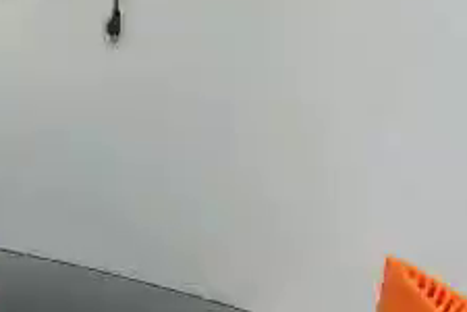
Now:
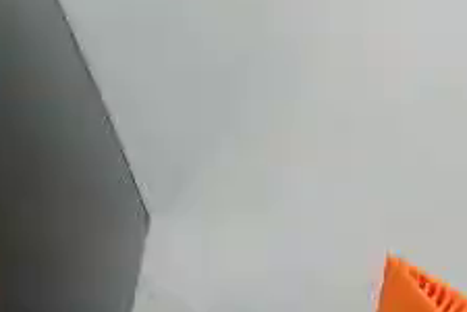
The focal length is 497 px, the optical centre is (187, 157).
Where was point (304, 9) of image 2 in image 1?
[258, 251]
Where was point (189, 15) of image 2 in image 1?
[147, 268]
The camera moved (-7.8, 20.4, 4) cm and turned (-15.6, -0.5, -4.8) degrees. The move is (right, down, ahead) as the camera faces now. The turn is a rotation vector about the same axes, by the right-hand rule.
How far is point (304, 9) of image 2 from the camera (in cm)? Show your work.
Same point in image 1: (258, 251)
Lens distortion: small
With the camera's turn undone = (258, 251) rotated by (15.6, 0.5, 4.8) degrees = (259, 120)
Shift in y = 120 - 9 = 111 px
Pixels from centre = 120 - 157 = -37 px
Depth = (focal length × move down - pixels from centre × move ahead) / shift = (497 × 20.4 - (-37) × 4) / 111 = (10138.8 - (-148)) / 111 = 10286.8 / 111 = 92.7 cm
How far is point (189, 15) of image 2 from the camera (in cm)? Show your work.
Same point in image 1: (147, 268)
Lens distortion: small
With the camera's turn undone = (147, 268) rotated by (15.6, 0.5, 4.8) degrees = (149, 128)
Shift in y = 128 - 15 = 113 px
Pixels from centre = 128 - 157 = -29 px
Depth = (focal length × move down - pixels from centre × move ahead) / shift = (497 × 20.4 - (-29) × 4) / 113 = (10138.8 - (-116)) / 113 = 10254.8 / 113 = 90.8 cm
